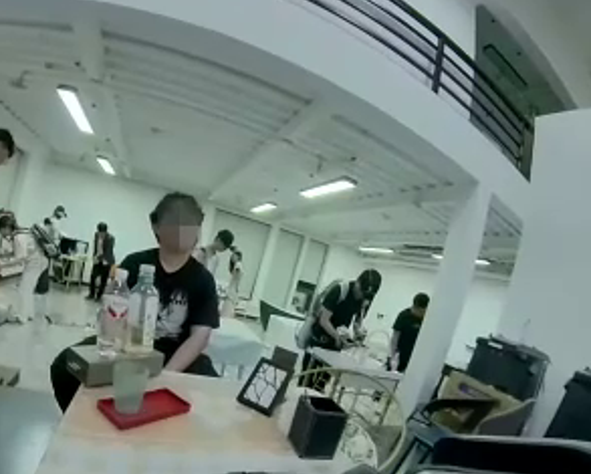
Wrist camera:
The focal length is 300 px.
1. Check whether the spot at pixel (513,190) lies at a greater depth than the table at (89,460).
yes
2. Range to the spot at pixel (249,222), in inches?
The distance from the camera to the spot at pixel (249,222) is 204.8 inches.
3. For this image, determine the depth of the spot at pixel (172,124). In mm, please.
The range from the camera to the spot at pixel (172,124) is 3778 millimeters.
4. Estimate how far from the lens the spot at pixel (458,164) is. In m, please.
Seen from the camera, the spot at pixel (458,164) lies at a depth of 2.600 meters.
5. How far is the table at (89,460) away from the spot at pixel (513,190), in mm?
A string stretched from the table at (89,460) to the spot at pixel (513,190) would measure 3831 millimeters.
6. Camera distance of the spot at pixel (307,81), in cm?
Measured from the camera, the spot at pixel (307,81) is 208.3 centimeters away.
